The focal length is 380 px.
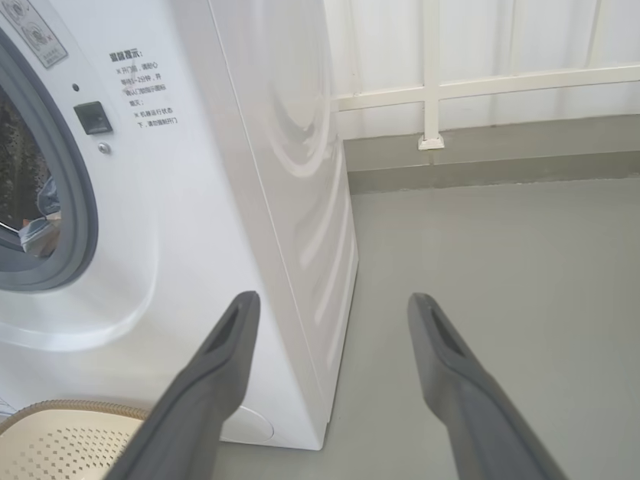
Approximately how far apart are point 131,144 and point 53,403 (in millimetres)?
413

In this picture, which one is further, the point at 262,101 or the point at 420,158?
the point at 420,158

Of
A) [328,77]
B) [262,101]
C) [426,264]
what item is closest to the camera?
[262,101]

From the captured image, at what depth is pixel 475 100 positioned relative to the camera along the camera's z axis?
121.0 cm

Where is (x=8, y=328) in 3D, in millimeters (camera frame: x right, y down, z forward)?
(-404, 114, 469)

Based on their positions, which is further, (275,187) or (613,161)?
(613,161)

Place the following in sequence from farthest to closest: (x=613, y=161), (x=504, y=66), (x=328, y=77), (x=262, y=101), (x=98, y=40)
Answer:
(x=504, y=66) → (x=613, y=161) → (x=328, y=77) → (x=262, y=101) → (x=98, y=40)

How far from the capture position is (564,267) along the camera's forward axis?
748mm

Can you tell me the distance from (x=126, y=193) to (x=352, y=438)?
434 millimetres

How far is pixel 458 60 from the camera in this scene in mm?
1137

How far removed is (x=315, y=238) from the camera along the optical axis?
0.507 metres

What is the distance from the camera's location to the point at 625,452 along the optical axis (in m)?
0.436

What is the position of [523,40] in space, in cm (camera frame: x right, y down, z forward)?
(56.4, -55.6, 108.3)

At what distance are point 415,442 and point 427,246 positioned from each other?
489mm

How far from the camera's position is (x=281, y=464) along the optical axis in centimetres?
50.3

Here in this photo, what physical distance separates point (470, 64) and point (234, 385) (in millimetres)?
1270

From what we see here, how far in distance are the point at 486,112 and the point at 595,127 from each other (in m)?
0.310

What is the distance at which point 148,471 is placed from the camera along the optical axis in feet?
0.181

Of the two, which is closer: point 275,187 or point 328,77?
point 275,187

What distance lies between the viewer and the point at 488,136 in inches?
46.80

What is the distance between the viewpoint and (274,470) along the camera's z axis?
1.630 ft

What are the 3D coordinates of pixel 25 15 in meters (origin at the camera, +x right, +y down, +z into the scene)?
(-0.195, -0.149, 0.254)

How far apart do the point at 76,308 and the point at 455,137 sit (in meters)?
1.141
